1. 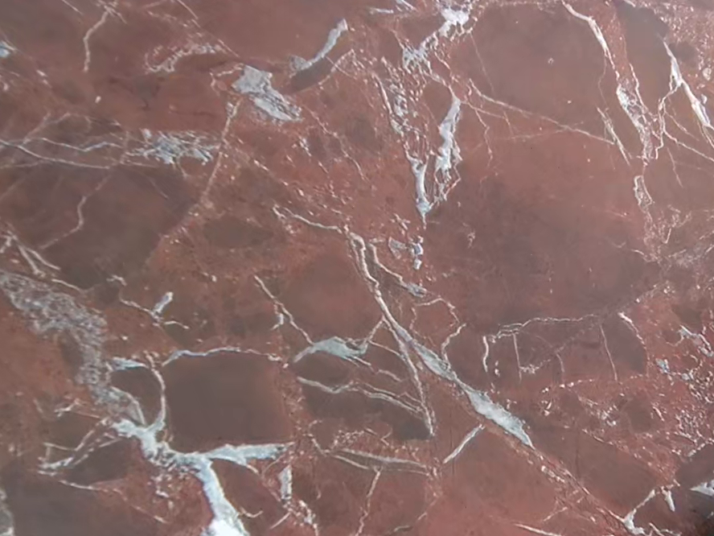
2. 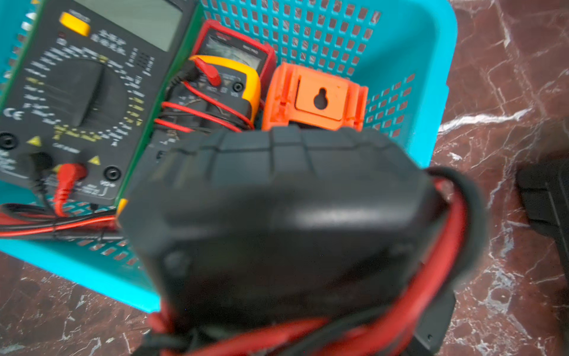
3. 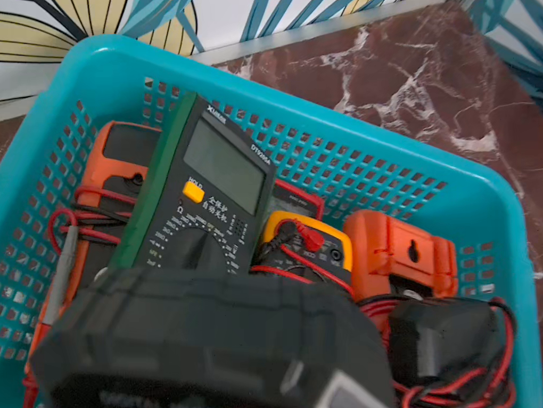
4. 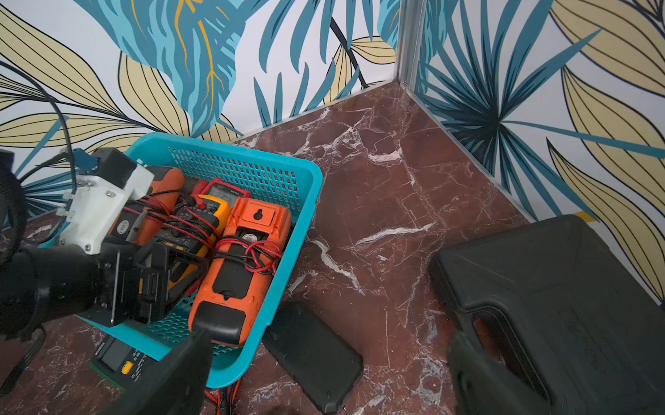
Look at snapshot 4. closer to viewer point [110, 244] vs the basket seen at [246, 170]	point [110, 244]
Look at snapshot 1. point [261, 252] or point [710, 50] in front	point [261, 252]
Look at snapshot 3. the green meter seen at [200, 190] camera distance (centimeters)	21.2
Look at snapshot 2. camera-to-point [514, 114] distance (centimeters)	23.6
